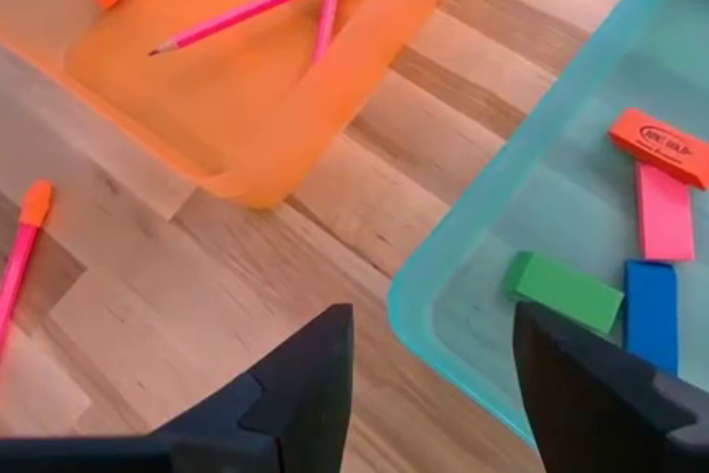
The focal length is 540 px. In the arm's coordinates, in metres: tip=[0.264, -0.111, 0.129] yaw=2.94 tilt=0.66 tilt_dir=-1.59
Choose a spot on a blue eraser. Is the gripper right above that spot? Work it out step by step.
Blue eraser: pixel (652, 337)
Spot straight below the gripper: (457, 362)
Error right in the picture ~ 0.084 m
Error up in the picture ~ 0.010 m
Picture right, in the arm's axes = (cos(yaw), sin(yaw)) = (cos(2.94), sin(2.94)) = (-0.980, 0.200)
Picture up, in the arm's axes = (-sin(yaw), cos(yaw)) = (-0.200, -0.980)
Move = error right * picture right + error up * picture up = 0.084 * (-0.980, 0.200) + 0.010 * (-0.200, -0.980) = (-0.084, 0.007) m
New position = tip + move = (0.264, -0.111) + (-0.084, 0.007) = (0.180, -0.104) m
Length of the move = sqrt((-0.084)**2 + 0.007**2) = 0.084 m
Lined up (within 0.02 m)? 0.084 >= 0.02, so no
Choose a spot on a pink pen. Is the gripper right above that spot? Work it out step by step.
Pink pen: pixel (330, 10)
Spot straight below the gripper: (457, 362)
Error right in the picture ~ -0.061 m
Error up in the picture ~ 0.185 m
Picture right, in the arm's axes = (cos(yaw), sin(yaw)) = (cos(2.94), sin(2.94)) = (-0.980, 0.200)
Picture up, in the arm's axes = (-sin(yaw), cos(yaw)) = (-0.200, -0.980)
Move = error right * picture right + error up * picture up = -0.061 * (-0.980, 0.200) + 0.185 * (-0.200, -0.980) = (0.023, -0.193) m
New position = tip + move = (0.264, -0.111) + (0.023, -0.193) = (0.287, -0.304) m
Length of the move = sqrt(0.023**2 + (-0.193)**2) = 0.194 m
Lined up (within 0.02 m)? 0.194 >= 0.02, so no
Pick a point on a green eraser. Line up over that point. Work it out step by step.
Green eraser: pixel (541, 280)
Spot straight below the gripper: (457, 362)
Error right in the picture ~ 0.039 m
Error up in the picture ~ 0.035 m
Picture right, in the arm's axes = (cos(yaw), sin(yaw)) = (cos(2.94), sin(2.94)) = (-0.980, 0.200)
Picture up, in the arm's axes = (-sin(yaw), cos(yaw)) = (-0.200, -0.980)
Move = error right * picture right + error up * picture up = 0.039 * (-0.980, 0.200) + 0.035 * (-0.200, -0.980) = (-0.045, -0.027) m
New position = tip + move = (0.264, -0.111) + (-0.045, -0.027) = (0.219, -0.138) m
Length of the move = sqrt((-0.045)**2 + (-0.027)**2) = 0.052 m
Lined up to begin with (within 0.02 m)? 0.052 >= 0.02, so no
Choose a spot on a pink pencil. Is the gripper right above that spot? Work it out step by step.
Pink pencil: pixel (40, 193)
Spot straight below the gripper: (457, 362)
Error right in the picture ~ -0.216 m
Error up in the picture ~ 0.088 m
Picture right, in the arm's axes = (cos(yaw), sin(yaw)) = (cos(2.94), sin(2.94)) = (-0.980, 0.200)
Picture up, in the arm's axes = (-sin(yaw), cos(yaw)) = (-0.200, -0.980)
Move = error right * picture right + error up * picture up = -0.216 * (-0.980, 0.200) + 0.088 * (-0.200, -0.980) = (0.194, -0.129) m
New position = tip + move = (0.264, -0.111) + (0.194, -0.129) = (0.458, -0.240) m
Length of the move = sqrt(0.194**2 + (-0.129)**2) = 0.233 m
Lined up (within 0.02 m)? 0.233 >= 0.02, so no
